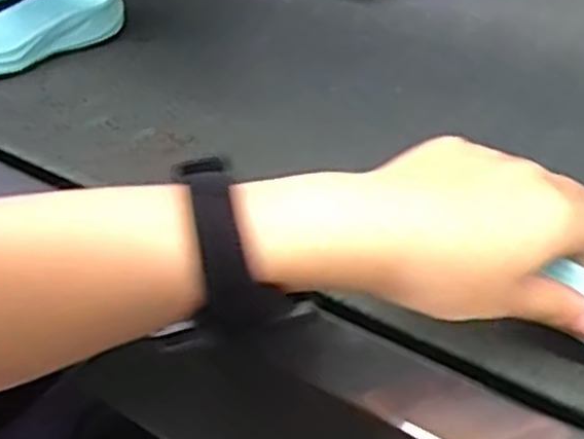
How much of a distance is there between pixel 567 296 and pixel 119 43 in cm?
52.9

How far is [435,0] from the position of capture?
868 mm

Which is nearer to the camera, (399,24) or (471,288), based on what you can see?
(471,288)

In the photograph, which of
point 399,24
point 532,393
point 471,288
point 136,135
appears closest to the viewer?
point 471,288

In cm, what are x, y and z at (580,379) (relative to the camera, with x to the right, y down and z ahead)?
(12.3, 6.8, 35.8)

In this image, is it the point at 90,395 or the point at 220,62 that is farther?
the point at 90,395

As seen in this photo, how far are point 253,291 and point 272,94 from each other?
32.2 centimetres

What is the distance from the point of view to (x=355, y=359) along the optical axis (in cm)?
41.5

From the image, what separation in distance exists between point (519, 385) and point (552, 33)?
0.48 metres

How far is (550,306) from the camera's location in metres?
0.33

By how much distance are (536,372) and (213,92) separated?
0.34 m

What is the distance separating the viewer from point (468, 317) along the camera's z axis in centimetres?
32.5

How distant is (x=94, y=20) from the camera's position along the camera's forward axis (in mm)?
716

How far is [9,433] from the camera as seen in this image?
2.875ft

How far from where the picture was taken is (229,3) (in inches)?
33.58

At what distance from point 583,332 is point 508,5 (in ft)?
1.84

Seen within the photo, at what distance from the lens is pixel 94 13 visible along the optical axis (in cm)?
71.5

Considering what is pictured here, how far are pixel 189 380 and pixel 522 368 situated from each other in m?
0.58

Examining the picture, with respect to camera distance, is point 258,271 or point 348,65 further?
point 348,65

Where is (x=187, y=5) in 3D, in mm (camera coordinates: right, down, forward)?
(-112, -230, 871)

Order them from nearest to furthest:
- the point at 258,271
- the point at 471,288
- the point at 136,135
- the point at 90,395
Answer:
the point at 258,271
the point at 471,288
the point at 136,135
the point at 90,395

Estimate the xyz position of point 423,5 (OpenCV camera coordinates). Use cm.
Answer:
(13.6, -22.2, 85.4)

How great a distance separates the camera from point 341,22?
78.7 cm
